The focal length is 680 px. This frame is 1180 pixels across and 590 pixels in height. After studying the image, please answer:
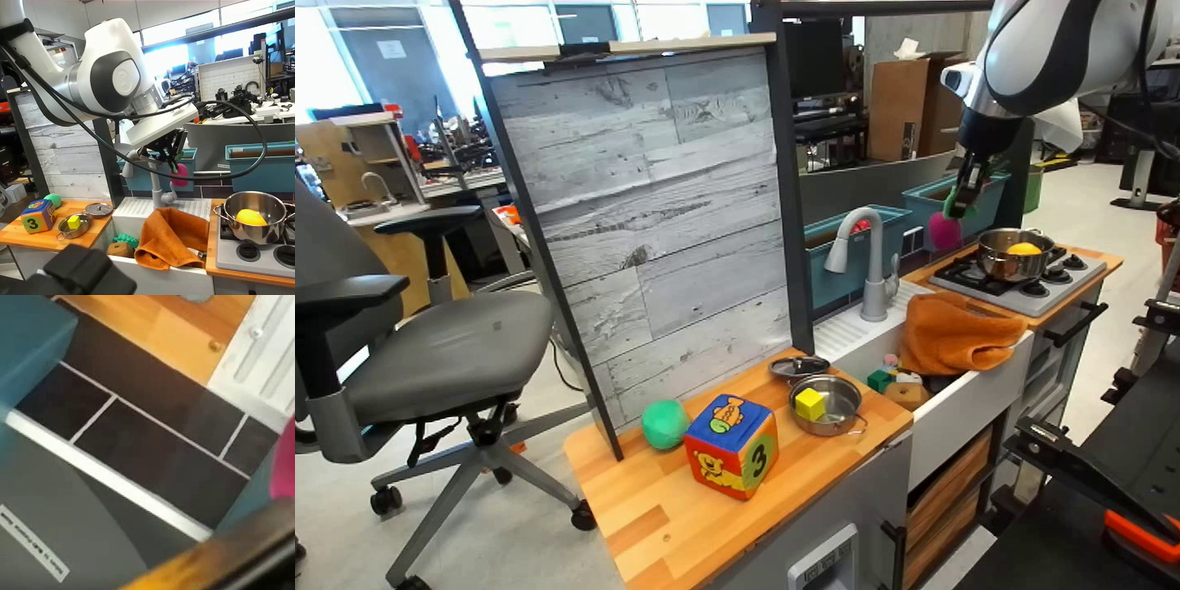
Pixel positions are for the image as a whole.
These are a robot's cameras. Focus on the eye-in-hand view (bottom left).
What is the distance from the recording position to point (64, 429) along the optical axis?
340mm

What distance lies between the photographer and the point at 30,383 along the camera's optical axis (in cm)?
35.0

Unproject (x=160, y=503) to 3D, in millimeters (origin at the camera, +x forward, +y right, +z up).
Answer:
(322, 6, -28)

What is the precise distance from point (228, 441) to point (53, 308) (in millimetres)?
113

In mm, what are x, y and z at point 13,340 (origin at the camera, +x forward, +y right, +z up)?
(332, -60, 47)

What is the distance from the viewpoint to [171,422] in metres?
0.363

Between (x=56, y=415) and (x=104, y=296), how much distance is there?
87 millimetres

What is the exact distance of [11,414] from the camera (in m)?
0.341

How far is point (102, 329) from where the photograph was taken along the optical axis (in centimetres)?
39.9

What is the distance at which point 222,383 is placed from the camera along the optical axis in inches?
15.28

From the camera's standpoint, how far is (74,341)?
0.386 metres

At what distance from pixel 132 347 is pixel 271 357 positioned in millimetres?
82

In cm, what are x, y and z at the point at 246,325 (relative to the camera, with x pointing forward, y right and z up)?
(36.1, 5.2, 6.3)

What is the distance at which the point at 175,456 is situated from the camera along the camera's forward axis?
1.123ft

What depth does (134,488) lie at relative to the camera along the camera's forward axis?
0.325 m

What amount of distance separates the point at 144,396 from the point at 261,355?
67mm
